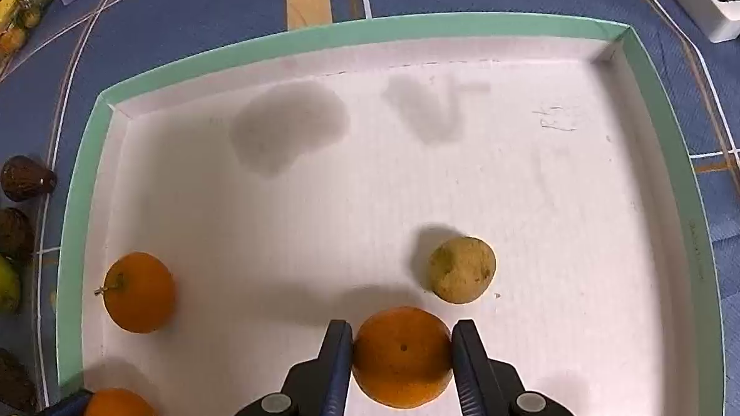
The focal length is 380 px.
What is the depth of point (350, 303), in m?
0.150
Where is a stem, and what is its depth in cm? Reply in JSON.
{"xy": [105, 288], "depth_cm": 12.7}
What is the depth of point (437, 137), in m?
0.166
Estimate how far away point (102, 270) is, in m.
0.161
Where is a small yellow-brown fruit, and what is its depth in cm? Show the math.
Location: (461, 269)
Edge pixels: (452, 303), (469, 236)
Size in the image = sqrt((469 - 452)^2 + (303 - 236)^2) = 69 px
Real size: about 2.5 cm
Depth = focal length * real size / size in the image = 380 * 2.5 / 69 = 13.8 cm
